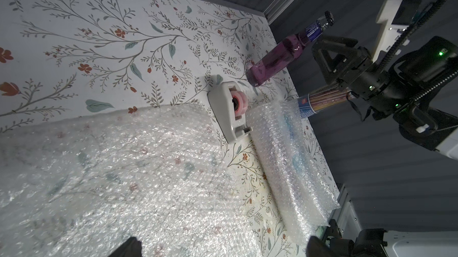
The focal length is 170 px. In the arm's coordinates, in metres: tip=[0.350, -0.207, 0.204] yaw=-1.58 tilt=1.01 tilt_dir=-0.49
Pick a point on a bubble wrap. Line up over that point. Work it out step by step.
Bubble wrap: pixel (305, 200)
Spot straight below the gripper: (142, 230)
Error right in the picture ≈ 0.328 m
Error up in the picture ≈ 0.051 m
Picture right, in the arm's axes = (cos(yaw), sin(yaw)) = (cos(-1.58), sin(-1.58)) = (-0.009, -1.000)
Picture up, in the arm's axes = (-sin(yaw), cos(yaw)) = (1.000, -0.009)
Move = error right · picture right + error up · picture up = 0.328 · (-0.009, -1.000) + 0.051 · (1.000, -0.009) = (0.048, -0.328) m
Target = tip + move = (0.350, -0.207) + (0.048, -0.328) = (0.398, -0.535) m
Distance to move = √(0.048² + (-0.328)²) = 0.331 m
Lined up before the move (within 0.02 m)? 0.331 ≥ 0.02, so no
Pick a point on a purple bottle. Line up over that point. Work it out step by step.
Purple bottle: pixel (288, 50)
Spot straight below the gripper: (142, 230)
Error right in the picture ≈ 0.229 m
Error up in the picture ≈ 0.353 m
Picture right, in the arm's axes = (cos(yaw), sin(yaw)) = (cos(-1.58), sin(-1.58)) = (-0.009, -1.000)
Picture up, in the arm's axes = (-sin(yaw), cos(yaw)) = (1.000, -0.009)
Move = error right · picture right + error up · picture up = 0.229 · (-0.009, -1.000) + 0.353 · (1.000, -0.009) = (0.351, -0.232) m
Target = tip + move = (0.350, -0.207) + (0.351, -0.232) = (0.701, -0.439) m
Distance to move = √(0.351² + (-0.232)²) = 0.421 m
Lined up before the move (within 0.02 m)? 0.421 ≥ 0.02, so no
